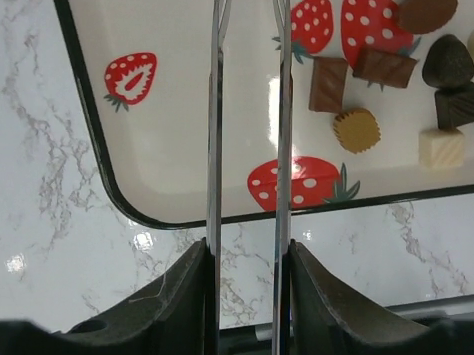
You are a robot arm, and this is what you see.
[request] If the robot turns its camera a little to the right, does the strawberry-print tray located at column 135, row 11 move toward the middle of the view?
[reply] no
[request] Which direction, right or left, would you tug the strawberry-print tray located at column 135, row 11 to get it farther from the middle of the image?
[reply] left
